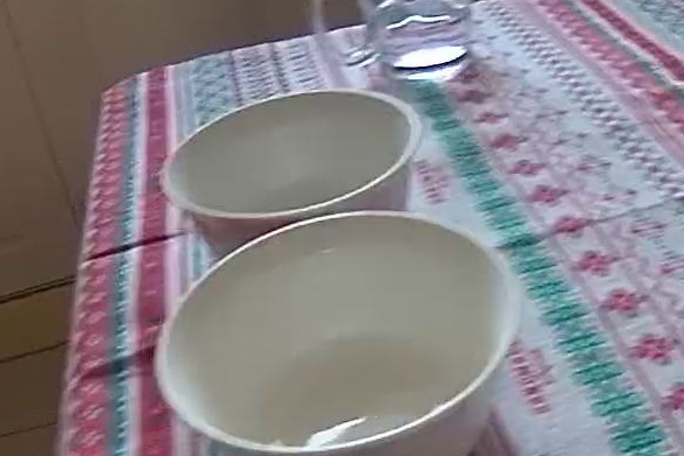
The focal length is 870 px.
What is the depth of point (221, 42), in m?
1.043
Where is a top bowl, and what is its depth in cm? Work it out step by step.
Position in the image: (267, 166)
Endpoints: (167, 196), (421, 132)
Apparent span = √((421 - 167)² + (196 - 132)²) = 262 px
True span ≈ 10.9 cm
Distance from the camera = focal length × true span / apparent span = 870 × 10.9 / 262 = 36.2 cm
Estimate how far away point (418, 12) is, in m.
0.484
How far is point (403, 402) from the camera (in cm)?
30.6
